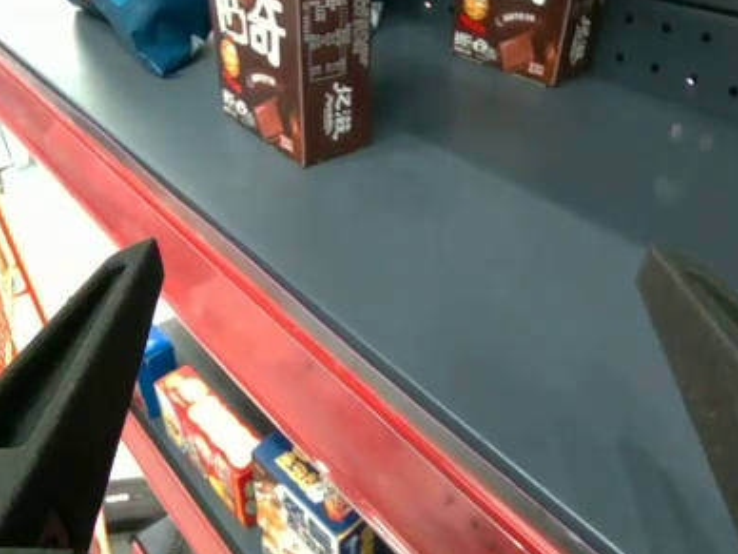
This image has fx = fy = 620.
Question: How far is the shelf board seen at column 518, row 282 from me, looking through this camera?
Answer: The depth is 10.7 inches.

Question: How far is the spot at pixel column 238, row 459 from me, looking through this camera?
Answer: The depth is 21.1 inches.

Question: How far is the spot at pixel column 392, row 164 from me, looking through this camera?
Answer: The depth is 13.6 inches.

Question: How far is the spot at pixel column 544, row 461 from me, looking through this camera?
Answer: The depth is 8.0 inches.

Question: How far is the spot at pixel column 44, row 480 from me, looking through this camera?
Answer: The depth is 3.0 inches.

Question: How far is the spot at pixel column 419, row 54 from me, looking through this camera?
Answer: The depth is 18.5 inches.

